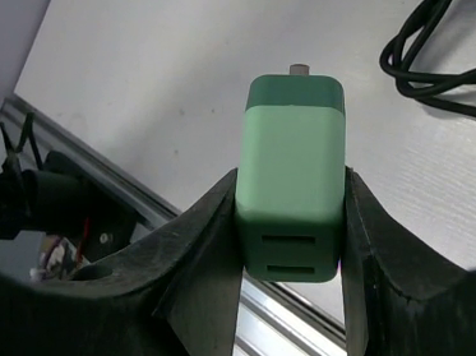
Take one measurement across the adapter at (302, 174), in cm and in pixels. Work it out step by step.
Actual size: about 2.6 cm
Edge pixels: (236, 174), (345, 174)
Size in pixels = 345 - 236 = 109 px
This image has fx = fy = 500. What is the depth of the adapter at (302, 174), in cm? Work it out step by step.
Depth = focal length * actual size / size in pixels = 500 * 2.6 / 109 = 11.9 cm
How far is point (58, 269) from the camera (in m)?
0.542
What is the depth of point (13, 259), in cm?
63.1
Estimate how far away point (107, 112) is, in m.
0.582
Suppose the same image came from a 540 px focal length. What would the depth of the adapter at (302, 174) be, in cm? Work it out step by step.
Depth = focal length * actual size / size in pixels = 540 * 2.6 / 109 = 12.9 cm
